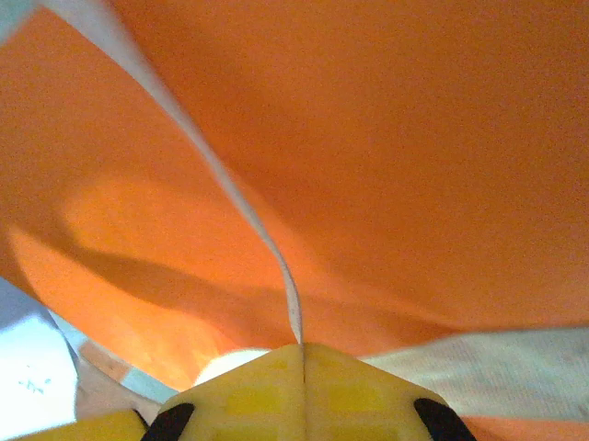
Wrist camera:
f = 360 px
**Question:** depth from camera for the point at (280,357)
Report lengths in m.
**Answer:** about 0.082 metres

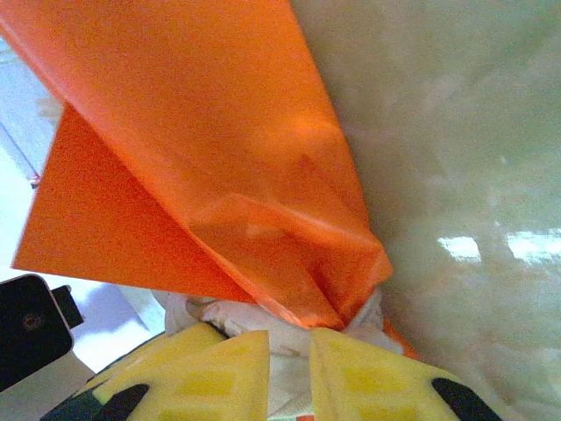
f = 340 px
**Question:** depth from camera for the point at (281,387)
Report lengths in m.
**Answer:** about 0.117 metres

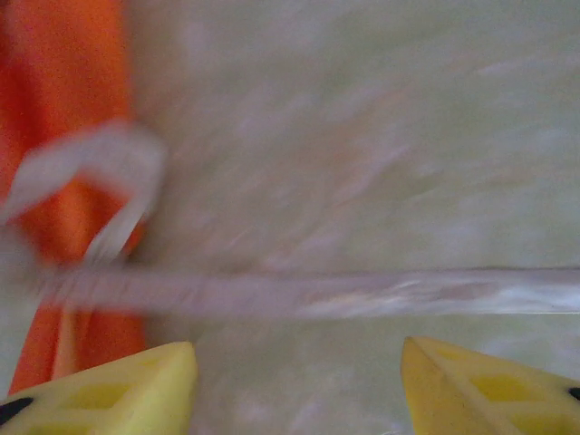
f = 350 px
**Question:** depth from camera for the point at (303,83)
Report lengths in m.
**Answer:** about 0.233 metres

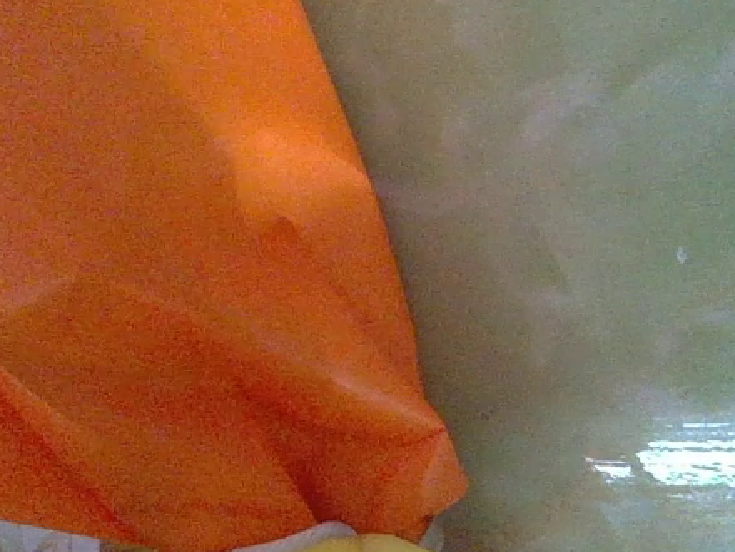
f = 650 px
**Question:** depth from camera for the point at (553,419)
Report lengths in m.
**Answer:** about 0.109 metres

